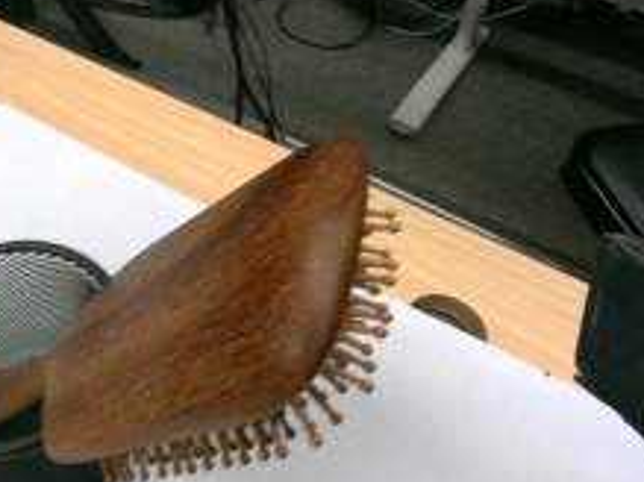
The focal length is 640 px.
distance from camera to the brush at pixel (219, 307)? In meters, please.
It's about 0.145 meters away.
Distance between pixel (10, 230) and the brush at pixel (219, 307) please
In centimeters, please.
~27.9 centimeters
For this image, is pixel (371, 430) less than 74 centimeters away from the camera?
Yes.
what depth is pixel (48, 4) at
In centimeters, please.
It's 158.9 centimeters away.
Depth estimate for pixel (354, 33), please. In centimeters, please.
171.4 centimeters from the camera.
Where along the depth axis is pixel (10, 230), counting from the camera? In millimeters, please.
Close to 367 millimeters.
